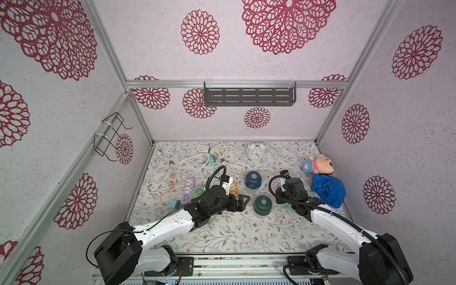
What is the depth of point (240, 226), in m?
0.87
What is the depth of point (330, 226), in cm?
53.7
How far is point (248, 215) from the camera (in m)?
0.91
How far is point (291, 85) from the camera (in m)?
0.94
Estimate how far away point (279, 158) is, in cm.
114.9
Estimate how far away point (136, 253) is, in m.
0.41
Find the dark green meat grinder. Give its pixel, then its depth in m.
(262, 206), 0.820 m
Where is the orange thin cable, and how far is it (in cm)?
(176, 177), 104.6 cm
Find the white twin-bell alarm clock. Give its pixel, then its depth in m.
(256, 152), 1.084 m
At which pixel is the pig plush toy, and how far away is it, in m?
(322, 164), 1.011 m
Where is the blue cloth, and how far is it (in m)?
(330, 188), 0.942 m
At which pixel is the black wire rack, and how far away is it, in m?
(109, 140), 0.783 m
